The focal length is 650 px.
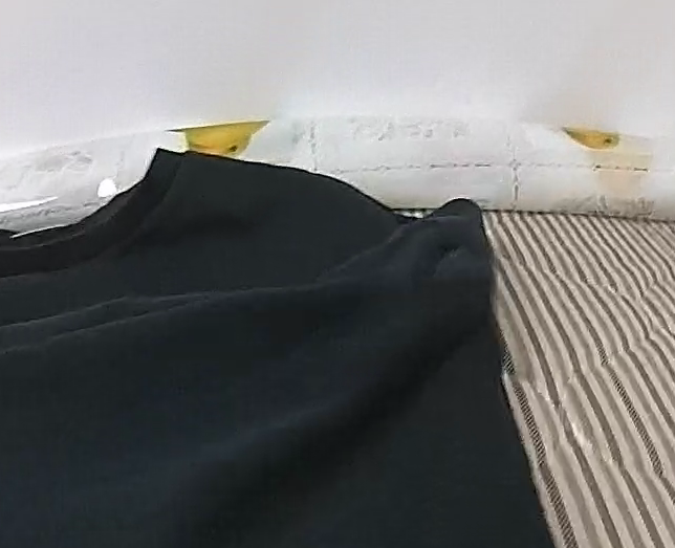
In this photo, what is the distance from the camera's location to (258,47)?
42.0cm

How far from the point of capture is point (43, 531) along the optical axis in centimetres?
17.3

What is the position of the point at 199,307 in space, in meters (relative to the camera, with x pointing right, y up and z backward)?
(-0.053, -0.011, -0.246)

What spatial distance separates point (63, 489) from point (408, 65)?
348mm

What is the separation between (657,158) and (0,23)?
0.465 m

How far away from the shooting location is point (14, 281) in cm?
31.2

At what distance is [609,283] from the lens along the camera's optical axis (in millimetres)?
341

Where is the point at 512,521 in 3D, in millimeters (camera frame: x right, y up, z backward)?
(52, -72, -176)

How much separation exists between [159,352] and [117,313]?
0.034 meters

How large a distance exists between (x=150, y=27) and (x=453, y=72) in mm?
206

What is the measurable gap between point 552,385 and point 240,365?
0.131 m

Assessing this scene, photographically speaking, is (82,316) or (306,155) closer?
(82,316)

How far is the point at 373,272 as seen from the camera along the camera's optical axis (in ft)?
0.895

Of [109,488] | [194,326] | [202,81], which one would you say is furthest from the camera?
[202,81]

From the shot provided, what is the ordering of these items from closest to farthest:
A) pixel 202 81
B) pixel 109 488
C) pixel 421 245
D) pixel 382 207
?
pixel 109 488, pixel 421 245, pixel 382 207, pixel 202 81

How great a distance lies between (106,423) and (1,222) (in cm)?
25.2

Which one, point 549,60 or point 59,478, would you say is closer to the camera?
point 59,478

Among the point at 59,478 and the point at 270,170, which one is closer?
the point at 59,478

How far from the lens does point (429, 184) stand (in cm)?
40.5

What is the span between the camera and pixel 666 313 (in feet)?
1.033

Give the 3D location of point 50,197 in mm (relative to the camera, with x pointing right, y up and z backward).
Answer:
(-187, 60, -399)

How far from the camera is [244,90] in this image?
43.2cm

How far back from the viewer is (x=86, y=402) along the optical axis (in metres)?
0.215
